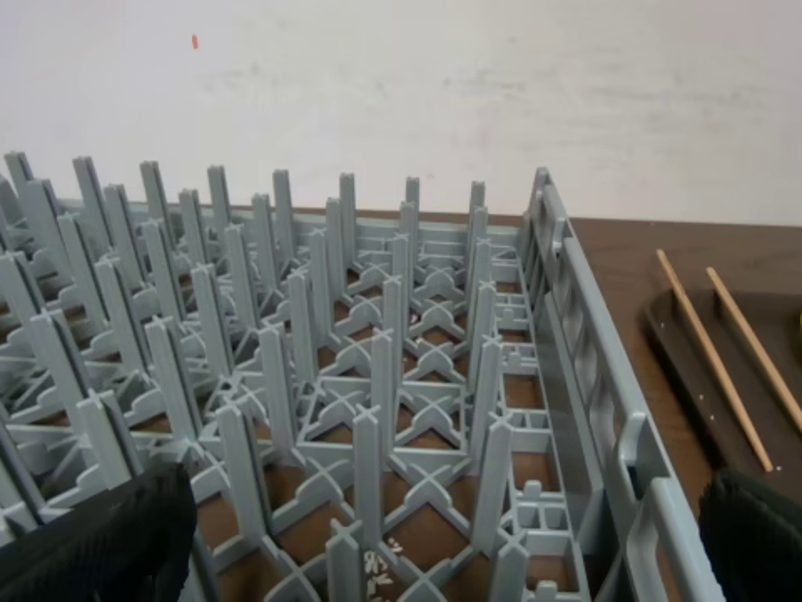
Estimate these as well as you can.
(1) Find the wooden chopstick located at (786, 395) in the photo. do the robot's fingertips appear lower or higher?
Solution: lower
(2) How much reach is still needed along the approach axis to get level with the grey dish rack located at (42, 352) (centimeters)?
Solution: 15 cm
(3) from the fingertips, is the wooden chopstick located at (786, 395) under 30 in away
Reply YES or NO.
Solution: YES
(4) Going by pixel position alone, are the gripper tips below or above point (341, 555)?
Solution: above
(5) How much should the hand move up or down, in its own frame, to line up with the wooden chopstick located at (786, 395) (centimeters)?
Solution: down: 15 cm
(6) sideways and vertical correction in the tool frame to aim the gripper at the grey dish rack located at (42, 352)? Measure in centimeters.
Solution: left: 20 cm; down: 6 cm
